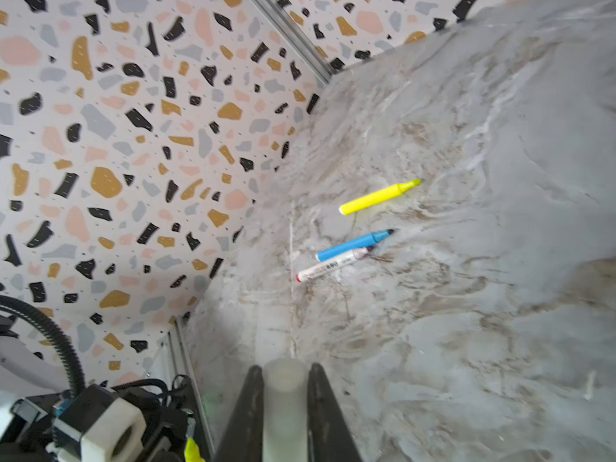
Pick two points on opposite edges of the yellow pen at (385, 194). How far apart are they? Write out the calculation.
Physical span ≈ 11.8 cm
Opposite edges: (340, 211), (421, 181)
Span in pixels = √((421 − 340)² + (211 − 181)²) = 86 px
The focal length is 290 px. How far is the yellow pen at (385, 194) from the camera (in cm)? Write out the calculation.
Distance = focal length × physical span / span in pixels = 290 × 11.8 / 86 = 39.8 cm
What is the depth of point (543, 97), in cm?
30.4
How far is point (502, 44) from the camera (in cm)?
38.4
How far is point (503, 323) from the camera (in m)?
0.24
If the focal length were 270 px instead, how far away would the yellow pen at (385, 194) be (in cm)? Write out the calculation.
Distance = focal length × physical span / span in pixels = 270 × 11.8 / 86 = 37.0 cm
